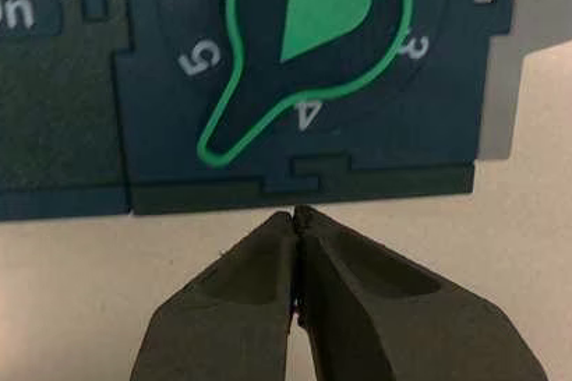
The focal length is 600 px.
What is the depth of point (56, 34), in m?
0.147
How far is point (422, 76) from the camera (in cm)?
15.9
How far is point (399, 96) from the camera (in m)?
0.160
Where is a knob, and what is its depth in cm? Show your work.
Pixel: (320, 41)
Endpoints: (226, 28), (393, 59)
Size in pixels = sqrt((393 - 226)^2 + (59 - 28)^2) = 170 px
Real size ≈ 3.8 cm
Depth = focal length * real size / size in pixels = 600 * 3.8 / 170 = 13.4 cm
